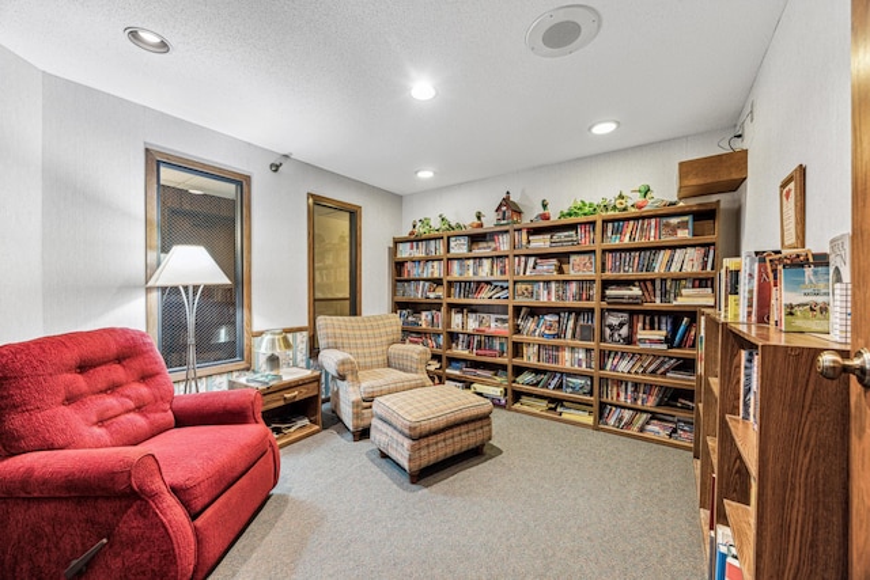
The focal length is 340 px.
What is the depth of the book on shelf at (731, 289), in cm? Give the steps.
Edges: (730, 257), (728, 321)
Physical span ~ 27.0 cm
Span in the image = sqrt((730 - 728)**2 + (321 - 257)**2) = 64 px
Depth = focal length * physical span / span in the image = 340 * 27.0 / 64 = 143.4 cm
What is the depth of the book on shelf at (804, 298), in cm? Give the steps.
Edges: (805, 264), (804, 333)
Physical span ~ 18.7 cm
Span in the image = sqrt((805 - 804)**2 + (333 - 264)**2) = 69 px
Depth = focal length * physical span / span in the image = 340 * 18.7 / 69 = 92.1 cm
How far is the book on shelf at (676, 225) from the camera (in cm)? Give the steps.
Edges: (659, 228), (693, 226)
Physical span ~ 25.7 cm
Span in the image = sqrt((693 - 659)**2 + (228 - 226)**2) = 34 px
Depth = focal length * physical span / span in the image = 340 * 25.7 / 34 = 257.0 cm
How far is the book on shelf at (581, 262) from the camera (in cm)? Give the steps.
Edges: (568, 263), (594, 263)
Physical span ~ 23.2 cm
Span in the image = 594 - 568 = 26 px
Depth = focal length * physical span / span in the image = 340 * 23.2 / 26 = 303.4 cm
